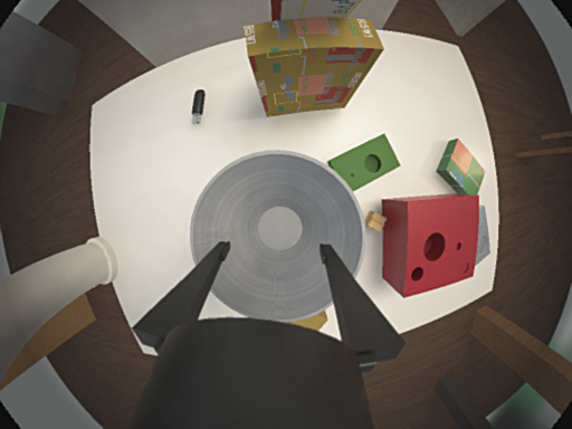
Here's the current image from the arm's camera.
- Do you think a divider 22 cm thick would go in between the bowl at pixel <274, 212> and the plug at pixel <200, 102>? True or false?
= False.
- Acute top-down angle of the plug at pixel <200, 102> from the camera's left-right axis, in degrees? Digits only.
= 88
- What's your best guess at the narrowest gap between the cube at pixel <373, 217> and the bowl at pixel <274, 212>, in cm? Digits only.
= 6
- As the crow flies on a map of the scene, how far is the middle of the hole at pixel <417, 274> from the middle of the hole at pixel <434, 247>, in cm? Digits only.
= 4
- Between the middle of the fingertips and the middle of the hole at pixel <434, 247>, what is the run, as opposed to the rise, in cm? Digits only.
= 19
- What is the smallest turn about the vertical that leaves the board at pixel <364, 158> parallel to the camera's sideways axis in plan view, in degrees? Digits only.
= 28
